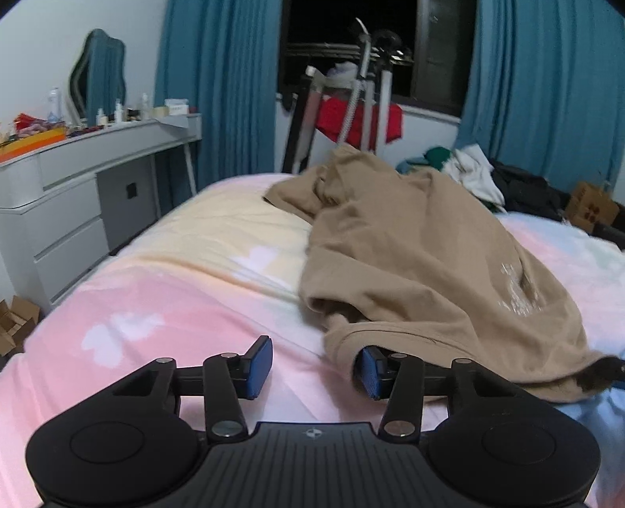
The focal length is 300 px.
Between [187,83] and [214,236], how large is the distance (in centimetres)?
190.3

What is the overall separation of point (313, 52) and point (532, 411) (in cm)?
227.4

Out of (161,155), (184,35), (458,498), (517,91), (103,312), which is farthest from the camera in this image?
(161,155)

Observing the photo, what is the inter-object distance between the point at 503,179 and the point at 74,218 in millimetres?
1782

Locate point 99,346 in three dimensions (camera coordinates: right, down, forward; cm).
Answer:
(-15.2, 6.3, 16.1)

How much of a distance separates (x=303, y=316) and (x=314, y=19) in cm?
222.5

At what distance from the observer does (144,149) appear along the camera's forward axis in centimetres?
120.8

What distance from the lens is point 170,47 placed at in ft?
4.830

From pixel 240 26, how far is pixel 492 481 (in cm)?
213.1

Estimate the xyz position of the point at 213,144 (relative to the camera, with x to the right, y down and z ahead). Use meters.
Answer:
(-0.672, -0.750, 1.828)

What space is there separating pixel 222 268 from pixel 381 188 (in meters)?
0.181

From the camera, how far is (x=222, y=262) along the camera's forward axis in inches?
11.03

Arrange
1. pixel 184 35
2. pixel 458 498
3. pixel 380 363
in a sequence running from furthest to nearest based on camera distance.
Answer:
pixel 184 35 > pixel 380 363 > pixel 458 498

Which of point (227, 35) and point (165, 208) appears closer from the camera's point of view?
point (227, 35)

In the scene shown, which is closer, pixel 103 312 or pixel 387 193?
pixel 103 312

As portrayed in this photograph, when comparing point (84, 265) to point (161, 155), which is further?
point (161, 155)

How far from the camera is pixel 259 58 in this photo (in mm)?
1517

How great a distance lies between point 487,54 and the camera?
3.593 ft

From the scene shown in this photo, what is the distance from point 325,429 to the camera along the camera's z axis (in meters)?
0.059

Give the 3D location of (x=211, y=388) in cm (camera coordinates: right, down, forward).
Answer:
(-3.0, 3.9, 7.7)

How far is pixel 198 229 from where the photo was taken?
13.49 inches

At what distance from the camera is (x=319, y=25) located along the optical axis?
64.68 inches

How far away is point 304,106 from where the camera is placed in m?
0.870
